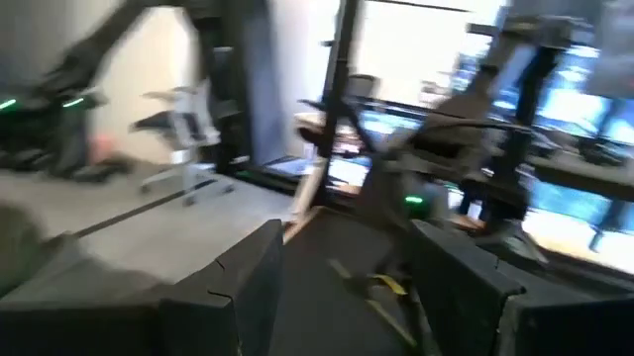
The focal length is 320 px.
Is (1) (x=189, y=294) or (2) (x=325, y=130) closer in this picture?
(1) (x=189, y=294)

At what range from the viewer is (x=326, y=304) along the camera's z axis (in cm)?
41.8

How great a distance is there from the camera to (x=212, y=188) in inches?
106.73

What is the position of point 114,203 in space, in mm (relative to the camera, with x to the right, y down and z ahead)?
(-1456, 169, 2224)

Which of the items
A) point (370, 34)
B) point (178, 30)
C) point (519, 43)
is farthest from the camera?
point (370, 34)

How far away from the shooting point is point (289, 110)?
341.8 cm

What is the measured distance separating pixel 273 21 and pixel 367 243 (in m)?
3.065

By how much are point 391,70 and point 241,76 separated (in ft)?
4.547

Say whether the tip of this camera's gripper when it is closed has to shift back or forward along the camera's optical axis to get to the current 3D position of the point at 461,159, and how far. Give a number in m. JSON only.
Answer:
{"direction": "forward", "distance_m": 0.222}

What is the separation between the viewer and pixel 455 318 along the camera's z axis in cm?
7.6

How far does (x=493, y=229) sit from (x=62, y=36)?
3.480m

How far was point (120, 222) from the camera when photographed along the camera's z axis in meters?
2.023

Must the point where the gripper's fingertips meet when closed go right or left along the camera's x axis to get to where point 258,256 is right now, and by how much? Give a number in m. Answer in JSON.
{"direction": "left", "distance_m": 0.026}

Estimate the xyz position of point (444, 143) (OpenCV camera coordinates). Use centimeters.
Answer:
(12.8, -3.7, 34.0)

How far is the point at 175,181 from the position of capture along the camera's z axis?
8.830 ft

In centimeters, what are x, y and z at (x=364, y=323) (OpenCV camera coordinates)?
(5.0, 17.8, 39.4)

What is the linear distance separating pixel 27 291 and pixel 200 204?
2.102m

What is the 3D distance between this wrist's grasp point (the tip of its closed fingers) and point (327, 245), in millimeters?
456

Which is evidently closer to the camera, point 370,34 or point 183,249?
point 183,249

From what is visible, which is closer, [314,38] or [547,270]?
[547,270]

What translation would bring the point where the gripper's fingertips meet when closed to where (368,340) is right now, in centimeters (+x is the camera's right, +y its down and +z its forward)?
(4.1, 16.8, 26.1)

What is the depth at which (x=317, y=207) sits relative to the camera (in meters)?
0.696

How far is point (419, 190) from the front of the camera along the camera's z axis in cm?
31.2

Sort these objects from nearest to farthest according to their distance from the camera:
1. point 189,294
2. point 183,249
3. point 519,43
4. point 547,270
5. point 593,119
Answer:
point 189,294 → point 519,43 → point 547,270 → point 593,119 → point 183,249

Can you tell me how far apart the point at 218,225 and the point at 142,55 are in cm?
170.0

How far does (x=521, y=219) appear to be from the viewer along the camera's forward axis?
0.585m

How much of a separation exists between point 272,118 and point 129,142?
139.3 centimetres
